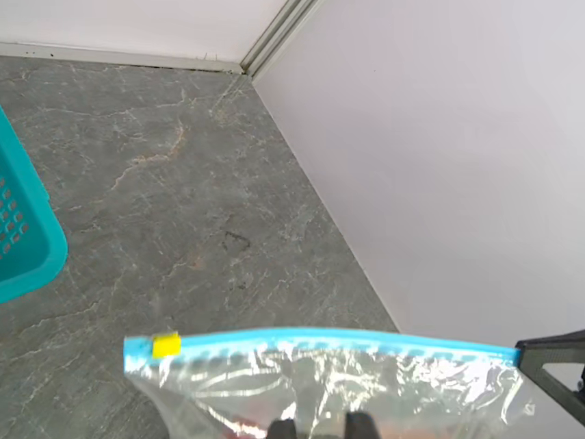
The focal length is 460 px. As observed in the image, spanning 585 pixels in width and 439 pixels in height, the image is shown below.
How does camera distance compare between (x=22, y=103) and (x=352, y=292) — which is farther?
(x=352, y=292)

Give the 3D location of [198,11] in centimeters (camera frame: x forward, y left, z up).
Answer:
(73.2, 15.1, 31.6)

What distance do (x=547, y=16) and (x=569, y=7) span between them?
29 mm

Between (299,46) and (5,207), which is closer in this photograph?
(5,207)

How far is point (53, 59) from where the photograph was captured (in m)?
0.611

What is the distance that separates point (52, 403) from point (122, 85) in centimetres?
40.2

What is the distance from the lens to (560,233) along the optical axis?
2.194 ft

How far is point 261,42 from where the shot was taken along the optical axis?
2.901 ft

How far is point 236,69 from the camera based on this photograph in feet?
2.934

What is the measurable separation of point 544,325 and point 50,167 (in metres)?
0.709

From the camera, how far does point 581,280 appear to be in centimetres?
66.5

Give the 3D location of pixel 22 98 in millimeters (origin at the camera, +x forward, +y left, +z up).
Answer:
(538, 311, 133)

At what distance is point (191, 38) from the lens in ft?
2.549

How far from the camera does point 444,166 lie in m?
0.747

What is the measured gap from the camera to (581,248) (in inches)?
25.85

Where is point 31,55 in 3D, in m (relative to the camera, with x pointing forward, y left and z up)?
(0.593, 0.333, 0.198)

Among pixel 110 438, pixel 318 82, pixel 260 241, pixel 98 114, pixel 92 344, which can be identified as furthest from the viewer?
pixel 318 82

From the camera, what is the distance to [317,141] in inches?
34.23

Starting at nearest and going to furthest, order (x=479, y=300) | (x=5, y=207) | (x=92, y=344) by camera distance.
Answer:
1. (x=5, y=207)
2. (x=92, y=344)
3. (x=479, y=300)

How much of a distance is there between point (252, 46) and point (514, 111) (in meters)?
0.500

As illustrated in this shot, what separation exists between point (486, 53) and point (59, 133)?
60.6 cm

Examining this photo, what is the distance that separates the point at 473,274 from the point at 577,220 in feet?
0.568

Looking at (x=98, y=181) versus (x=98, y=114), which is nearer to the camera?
(x=98, y=181)
